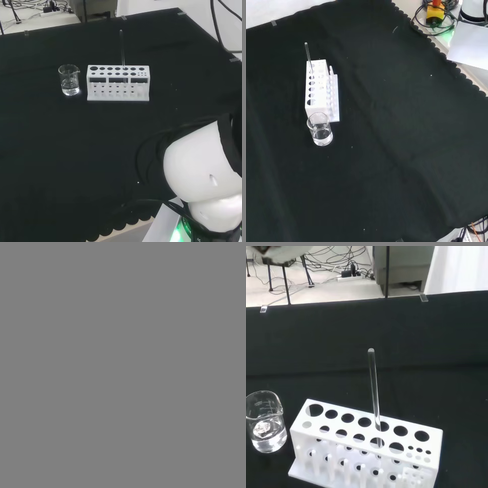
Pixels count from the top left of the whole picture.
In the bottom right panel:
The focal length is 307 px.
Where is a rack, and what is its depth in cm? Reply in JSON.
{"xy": [367, 448], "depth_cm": 45.6}
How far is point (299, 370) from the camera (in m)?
0.735
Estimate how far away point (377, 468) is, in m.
0.518
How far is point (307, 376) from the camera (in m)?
0.716
